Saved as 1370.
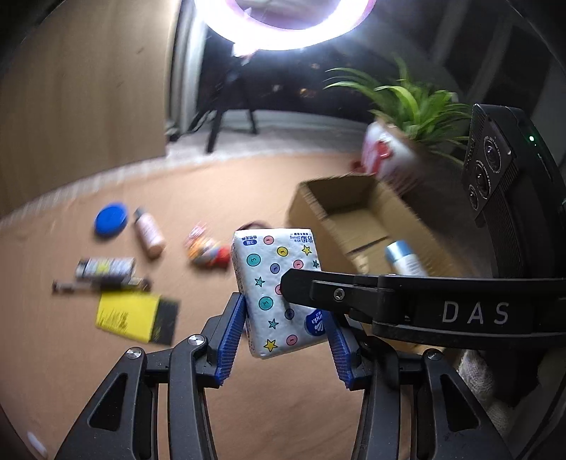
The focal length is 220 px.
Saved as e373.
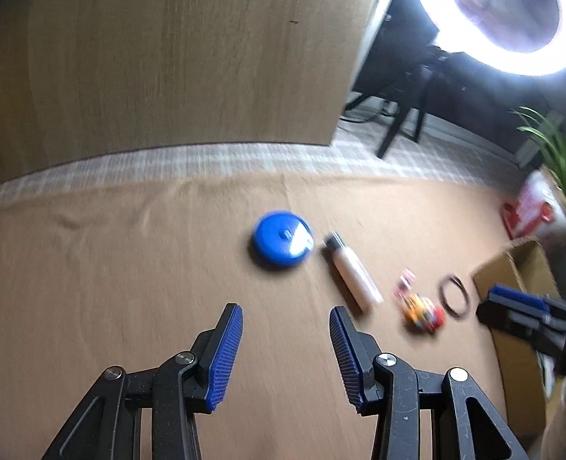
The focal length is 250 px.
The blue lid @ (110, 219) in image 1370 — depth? About 21.5 cm
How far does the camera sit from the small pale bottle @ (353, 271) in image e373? About 19.8 cm
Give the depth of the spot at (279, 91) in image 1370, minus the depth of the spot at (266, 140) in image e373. 19.6 cm
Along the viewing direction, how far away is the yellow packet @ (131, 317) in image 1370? About 17.0 cm
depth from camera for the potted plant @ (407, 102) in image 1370 About 23.2 cm
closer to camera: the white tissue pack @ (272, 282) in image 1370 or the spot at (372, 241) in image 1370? The white tissue pack @ (272, 282) in image 1370
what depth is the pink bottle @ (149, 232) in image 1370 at About 21.6 cm
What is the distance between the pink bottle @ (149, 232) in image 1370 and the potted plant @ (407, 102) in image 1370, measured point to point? About 38.4 cm
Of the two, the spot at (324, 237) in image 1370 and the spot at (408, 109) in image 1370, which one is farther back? The spot at (408, 109) in image 1370
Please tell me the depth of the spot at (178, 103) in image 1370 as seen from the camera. About 35.1 cm
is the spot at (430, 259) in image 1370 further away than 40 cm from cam No
